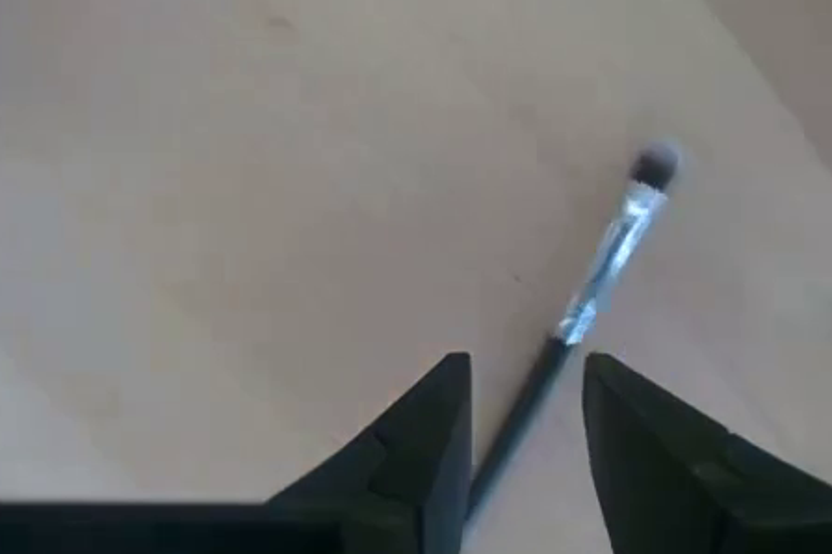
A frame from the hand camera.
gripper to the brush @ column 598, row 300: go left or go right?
Right for the brush @ column 598, row 300.
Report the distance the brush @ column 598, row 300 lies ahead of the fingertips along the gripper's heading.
Estimated 1.9 inches.
